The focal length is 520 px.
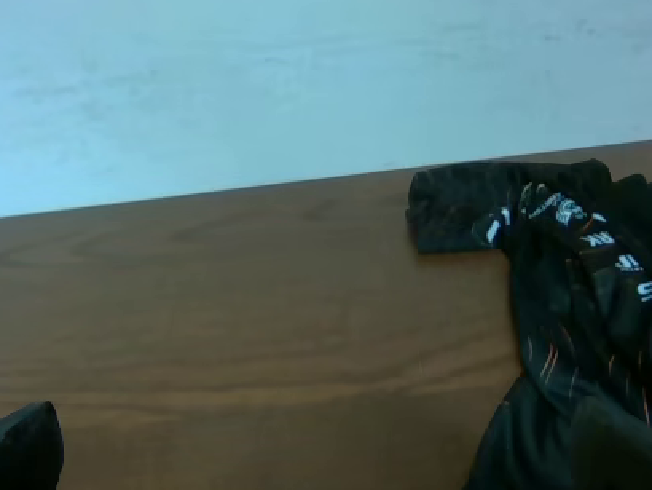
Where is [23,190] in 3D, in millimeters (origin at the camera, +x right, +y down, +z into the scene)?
(-359, -64, 600)

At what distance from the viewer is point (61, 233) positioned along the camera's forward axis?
557 millimetres

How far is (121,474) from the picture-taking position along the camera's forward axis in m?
0.28

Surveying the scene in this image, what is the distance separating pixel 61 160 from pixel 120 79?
124 millimetres

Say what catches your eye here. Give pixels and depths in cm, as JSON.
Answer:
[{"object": "pale wall", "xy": [282, 64], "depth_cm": 53.9}]

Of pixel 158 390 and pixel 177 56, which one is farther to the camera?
pixel 177 56

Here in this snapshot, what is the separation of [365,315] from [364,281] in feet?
0.14

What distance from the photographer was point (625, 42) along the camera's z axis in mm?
538

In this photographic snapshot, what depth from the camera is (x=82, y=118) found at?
22.06 inches

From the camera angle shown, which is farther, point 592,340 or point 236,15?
point 236,15

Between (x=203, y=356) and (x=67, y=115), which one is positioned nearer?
(x=203, y=356)

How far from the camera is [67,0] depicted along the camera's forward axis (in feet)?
1.65

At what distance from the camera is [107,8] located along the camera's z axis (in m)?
0.51

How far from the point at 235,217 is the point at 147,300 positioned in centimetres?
14.9

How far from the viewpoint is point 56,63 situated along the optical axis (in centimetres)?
53.0

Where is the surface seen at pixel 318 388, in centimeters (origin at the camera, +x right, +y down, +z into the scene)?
(-0.5, 9.2, 33.0)

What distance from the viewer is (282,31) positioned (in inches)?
20.54

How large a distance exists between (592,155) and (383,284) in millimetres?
323
